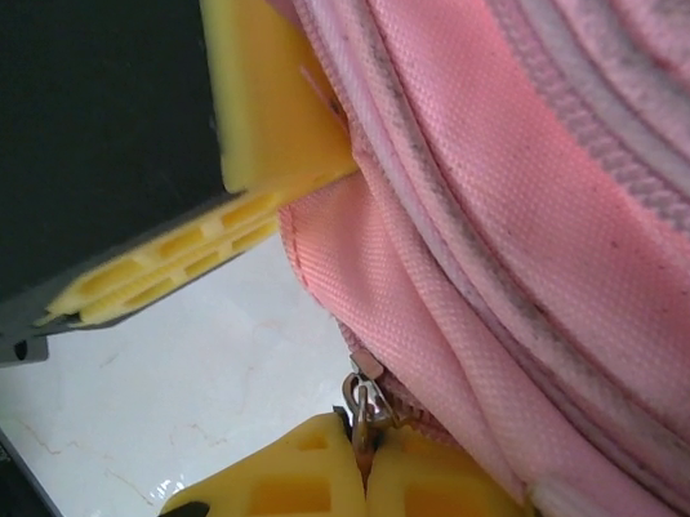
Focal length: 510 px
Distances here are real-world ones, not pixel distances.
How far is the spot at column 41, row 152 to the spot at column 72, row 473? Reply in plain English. It's about 28.2 cm.
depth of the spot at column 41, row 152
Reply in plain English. Approximately 6.2 cm.
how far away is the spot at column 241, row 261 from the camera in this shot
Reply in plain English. It's roughly 22.5 cm from the lens.
